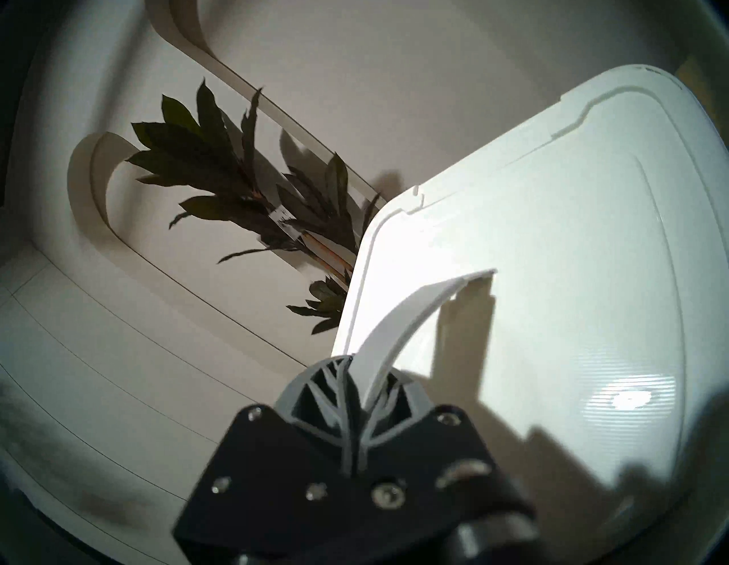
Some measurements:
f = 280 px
Seen from the camera, of the spot at (371, 164) and the spot at (155, 449) the further one is the spot at (155, 449).
The actual distance between the spot at (242, 310) and the spot at (400, 78) is close to 161 cm.
The spot at (242, 310) sits 183 cm from the camera.
The range offset of the spot at (153, 313) beyond the spot at (539, 76) is 84 cm.
